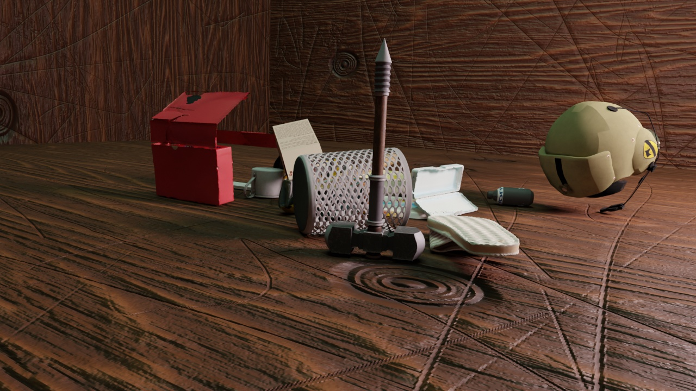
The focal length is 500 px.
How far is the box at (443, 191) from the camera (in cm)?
112.3
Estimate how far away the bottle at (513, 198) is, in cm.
126.8
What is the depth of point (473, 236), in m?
0.776
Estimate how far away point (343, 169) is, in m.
1.194
